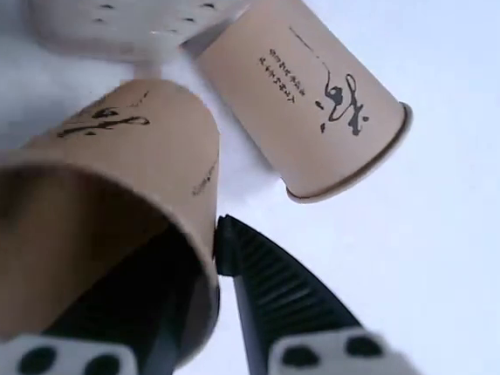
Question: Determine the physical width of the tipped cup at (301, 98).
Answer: My estimate is 5.8 cm.

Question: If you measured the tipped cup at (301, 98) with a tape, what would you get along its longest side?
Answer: Estimated 8.5 cm.

